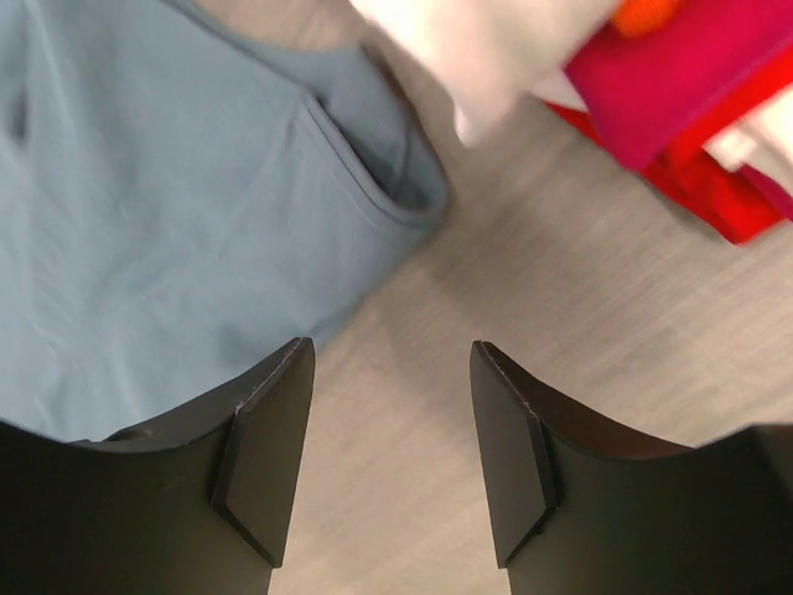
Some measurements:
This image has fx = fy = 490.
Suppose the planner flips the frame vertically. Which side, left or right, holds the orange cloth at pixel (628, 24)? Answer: right
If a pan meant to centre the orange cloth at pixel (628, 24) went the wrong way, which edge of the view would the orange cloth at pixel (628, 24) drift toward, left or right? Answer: right
